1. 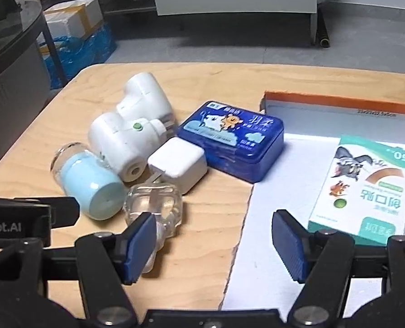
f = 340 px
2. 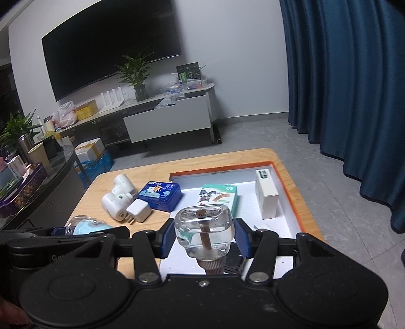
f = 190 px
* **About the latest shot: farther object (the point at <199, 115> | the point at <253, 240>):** The point at <199, 115>
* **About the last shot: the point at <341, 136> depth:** 922 millimetres
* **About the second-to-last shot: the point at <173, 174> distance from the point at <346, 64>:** 1065 millimetres
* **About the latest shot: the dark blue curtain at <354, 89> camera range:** 678 millimetres
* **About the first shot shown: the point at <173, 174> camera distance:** 281 millimetres
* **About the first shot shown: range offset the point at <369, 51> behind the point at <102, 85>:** 708 millimetres
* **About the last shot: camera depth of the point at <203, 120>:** 1230 millimetres
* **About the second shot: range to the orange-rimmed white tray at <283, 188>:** 322 millimetres
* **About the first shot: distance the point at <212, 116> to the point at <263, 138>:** 60 millimetres
